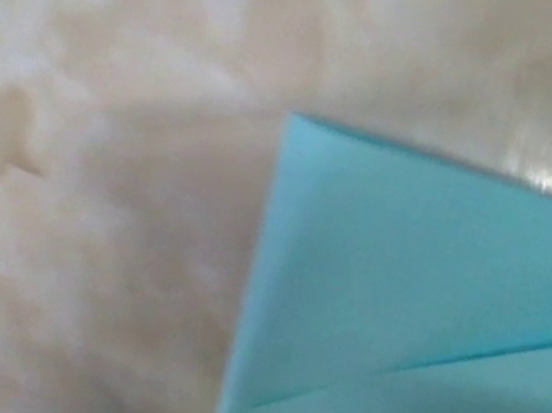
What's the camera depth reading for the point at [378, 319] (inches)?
4.7in
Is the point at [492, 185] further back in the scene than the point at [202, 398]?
no
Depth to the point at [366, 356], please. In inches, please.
4.8in
